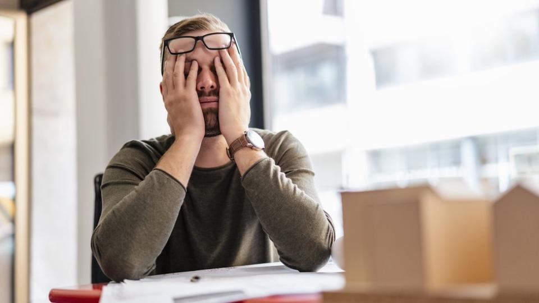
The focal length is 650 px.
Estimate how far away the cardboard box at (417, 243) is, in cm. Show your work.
Edge pixels: (343, 236), (491, 236)
True size ≈ 12.6 cm
Size in pixels = 491 - 343 = 148 px
Depth = focal length * true size / size in pixels = 650 * 12.6 / 148 = 55.3 cm
